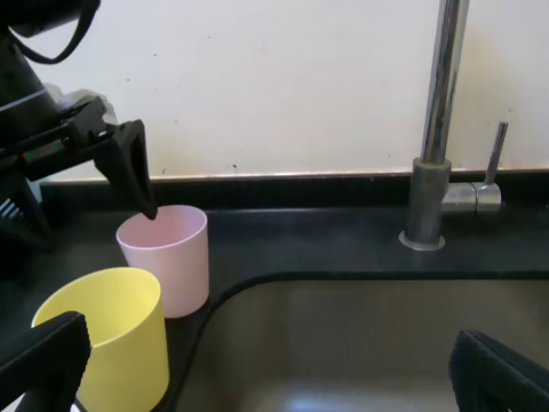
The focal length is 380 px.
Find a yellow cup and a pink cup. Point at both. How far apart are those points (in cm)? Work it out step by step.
Yellow cup: pixel (112, 295), depth ≈ 26.1 cm
Pink cup: pixel (177, 250), depth ≈ 29.8 cm
Offset in the image plane ≈ 4.6 cm
Depth offset = 29.8 - 26.1 = 3.7 cm
Straight-line distance = √(offset in the image plane² + depth offset²) = √(4.6² + 3.7²) = 5.9 cm
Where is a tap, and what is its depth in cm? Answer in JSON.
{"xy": [437, 196], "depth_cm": 37.2}
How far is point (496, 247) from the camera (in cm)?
39.0
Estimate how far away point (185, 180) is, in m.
0.495
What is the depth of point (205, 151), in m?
0.489
